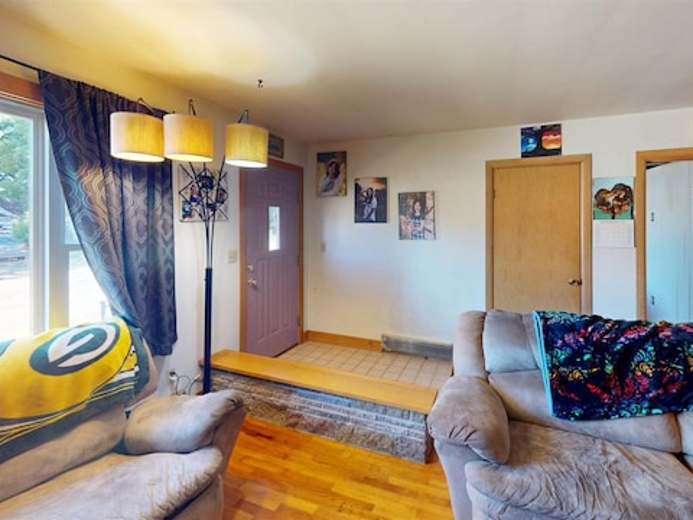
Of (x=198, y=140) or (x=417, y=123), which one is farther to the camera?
(x=417, y=123)

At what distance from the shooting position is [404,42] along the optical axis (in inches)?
71.8

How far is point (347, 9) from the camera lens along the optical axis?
1.58 m

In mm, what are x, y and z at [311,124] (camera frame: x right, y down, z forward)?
(-312, -1232, 3308)

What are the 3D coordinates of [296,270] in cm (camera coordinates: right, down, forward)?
(-53, 12, 400)

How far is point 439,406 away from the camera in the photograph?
4.77 ft

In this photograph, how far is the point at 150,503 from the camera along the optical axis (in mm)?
1209

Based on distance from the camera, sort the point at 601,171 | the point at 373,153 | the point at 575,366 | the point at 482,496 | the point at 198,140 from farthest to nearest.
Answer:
the point at 373,153
the point at 601,171
the point at 198,140
the point at 575,366
the point at 482,496

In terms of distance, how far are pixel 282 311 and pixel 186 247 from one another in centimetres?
137

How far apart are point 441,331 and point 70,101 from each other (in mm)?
3267

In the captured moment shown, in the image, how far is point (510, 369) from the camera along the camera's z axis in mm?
1740

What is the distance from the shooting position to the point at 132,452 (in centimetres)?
156

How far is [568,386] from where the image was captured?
60.2 inches

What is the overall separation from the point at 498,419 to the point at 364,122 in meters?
2.61

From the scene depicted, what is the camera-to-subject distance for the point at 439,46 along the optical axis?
186 centimetres

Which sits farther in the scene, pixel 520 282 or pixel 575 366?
pixel 520 282

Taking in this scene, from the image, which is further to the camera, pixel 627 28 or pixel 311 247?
pixel 311 247

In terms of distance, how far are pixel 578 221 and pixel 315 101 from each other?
2.45m

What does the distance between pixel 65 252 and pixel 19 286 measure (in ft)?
0.82

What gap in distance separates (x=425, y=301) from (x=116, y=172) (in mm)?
2776

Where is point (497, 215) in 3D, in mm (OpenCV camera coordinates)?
(1435, -415, 3331)

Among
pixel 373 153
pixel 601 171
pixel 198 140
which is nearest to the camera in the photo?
pixel 198 140

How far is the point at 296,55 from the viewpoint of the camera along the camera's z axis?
6.59 feet
